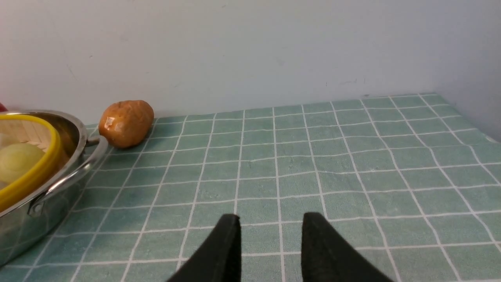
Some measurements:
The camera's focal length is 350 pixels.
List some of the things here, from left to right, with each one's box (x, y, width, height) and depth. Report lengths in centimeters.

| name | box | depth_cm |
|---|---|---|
| metal pot | [0, 110, 108, 156] | 33.4 |
| yellow bowl | [0, 114, 65, 98] | 45.1 |
| pale green fruit | [0, 143, 45, 41] | 37.5 |

